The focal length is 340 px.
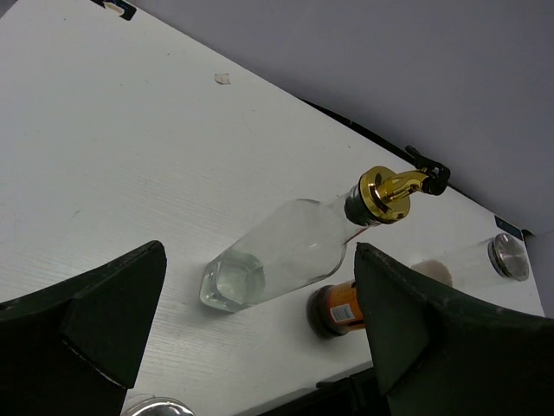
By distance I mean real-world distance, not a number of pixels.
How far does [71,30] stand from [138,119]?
148mm

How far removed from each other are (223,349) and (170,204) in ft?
0.587

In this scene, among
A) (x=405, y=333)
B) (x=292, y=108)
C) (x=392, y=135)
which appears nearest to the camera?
(x=405, y=333)

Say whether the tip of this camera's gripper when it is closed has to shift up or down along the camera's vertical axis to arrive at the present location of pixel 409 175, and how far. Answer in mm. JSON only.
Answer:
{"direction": "up", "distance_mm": 36}

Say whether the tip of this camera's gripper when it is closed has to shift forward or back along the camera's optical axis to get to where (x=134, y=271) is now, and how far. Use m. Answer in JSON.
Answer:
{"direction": "back", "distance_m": 0.033}

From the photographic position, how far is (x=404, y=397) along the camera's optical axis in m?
0.092

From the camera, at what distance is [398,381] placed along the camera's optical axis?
0.096 meters

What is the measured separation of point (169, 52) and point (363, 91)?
1.150 feet

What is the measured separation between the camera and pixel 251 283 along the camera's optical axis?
1.016 ft

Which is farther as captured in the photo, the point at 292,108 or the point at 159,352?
the point at 292,108

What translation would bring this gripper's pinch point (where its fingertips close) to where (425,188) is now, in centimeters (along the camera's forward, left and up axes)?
(2.5, -8.5, 2.8)

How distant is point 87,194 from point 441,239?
61.8 cm

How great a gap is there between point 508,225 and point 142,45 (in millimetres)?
894

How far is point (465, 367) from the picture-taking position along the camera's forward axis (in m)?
0.063

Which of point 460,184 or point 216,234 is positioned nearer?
point 216,234

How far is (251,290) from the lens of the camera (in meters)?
0.317

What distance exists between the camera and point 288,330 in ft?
1.389

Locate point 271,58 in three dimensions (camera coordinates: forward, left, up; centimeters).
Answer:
(58.3, -0.2, 26.3)

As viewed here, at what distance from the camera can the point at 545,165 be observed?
0.693 meters

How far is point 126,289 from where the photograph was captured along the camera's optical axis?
0.362ft

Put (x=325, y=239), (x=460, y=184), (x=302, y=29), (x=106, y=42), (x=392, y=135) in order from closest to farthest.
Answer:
(x=325, y=239) → (x=106, y=42) → (x=302, y=29) → (x=392, y=135) → (x=460, y=184)

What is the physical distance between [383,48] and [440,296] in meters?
0.570

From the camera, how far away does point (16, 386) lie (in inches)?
2.61

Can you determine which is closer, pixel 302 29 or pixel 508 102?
pixel 302 29

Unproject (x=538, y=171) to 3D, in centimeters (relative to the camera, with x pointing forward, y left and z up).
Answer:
(71.0, -56.8, 8.5)

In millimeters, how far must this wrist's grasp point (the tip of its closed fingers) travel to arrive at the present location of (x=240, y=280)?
180

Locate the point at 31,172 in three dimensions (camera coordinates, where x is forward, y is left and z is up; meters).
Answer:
(0.349, 0.248, 0.040)
